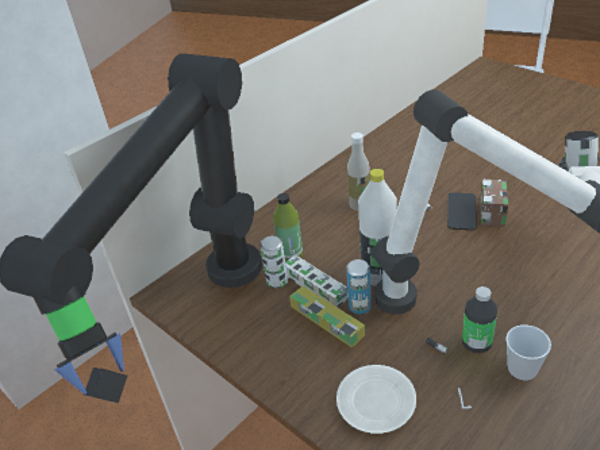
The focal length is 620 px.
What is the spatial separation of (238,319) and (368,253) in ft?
1.14

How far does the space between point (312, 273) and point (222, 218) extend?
0.861 feet

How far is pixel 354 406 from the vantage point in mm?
1261

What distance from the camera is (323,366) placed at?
134.9cm

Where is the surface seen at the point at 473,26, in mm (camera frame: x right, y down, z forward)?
(659, -754, 2310)

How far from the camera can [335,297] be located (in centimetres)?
145.4

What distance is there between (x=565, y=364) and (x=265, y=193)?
3.027 ft

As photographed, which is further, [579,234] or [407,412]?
[579,234]

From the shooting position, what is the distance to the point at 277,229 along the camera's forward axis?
155.8 centimetres

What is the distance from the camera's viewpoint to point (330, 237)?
167.9 cm

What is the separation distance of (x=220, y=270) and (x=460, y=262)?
605 mm

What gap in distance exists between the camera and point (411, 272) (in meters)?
1.38

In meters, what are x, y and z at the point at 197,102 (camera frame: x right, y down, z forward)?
(-0.207, -0.250, 1.270)

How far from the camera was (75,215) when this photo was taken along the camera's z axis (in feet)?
3.79

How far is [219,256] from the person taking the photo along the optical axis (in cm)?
154.4

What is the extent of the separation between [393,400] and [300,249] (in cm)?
49.8

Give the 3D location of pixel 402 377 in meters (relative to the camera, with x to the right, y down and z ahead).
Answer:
(0.214, 0.320, 1.291)

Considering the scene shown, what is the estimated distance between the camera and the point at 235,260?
5.072ft

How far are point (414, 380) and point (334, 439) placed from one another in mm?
214
